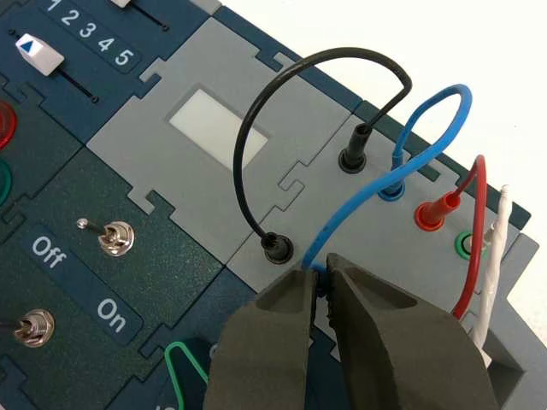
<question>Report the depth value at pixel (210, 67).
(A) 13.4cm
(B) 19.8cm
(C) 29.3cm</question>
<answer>(B)</answer>
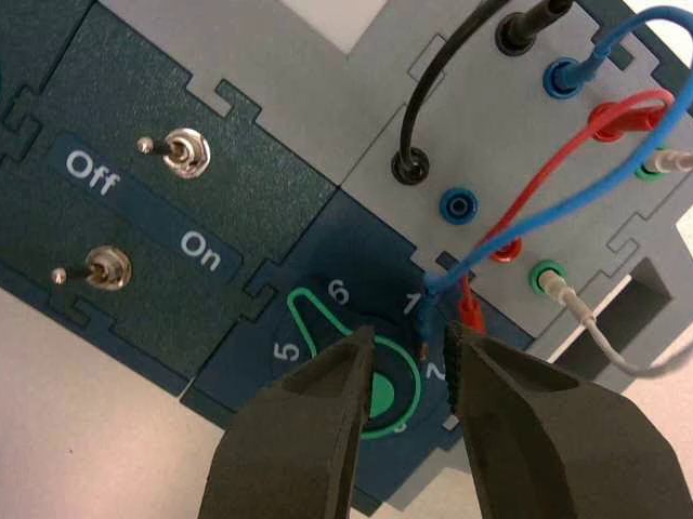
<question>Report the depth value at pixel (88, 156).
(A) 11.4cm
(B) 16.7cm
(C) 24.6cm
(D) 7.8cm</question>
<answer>(B)</answer>
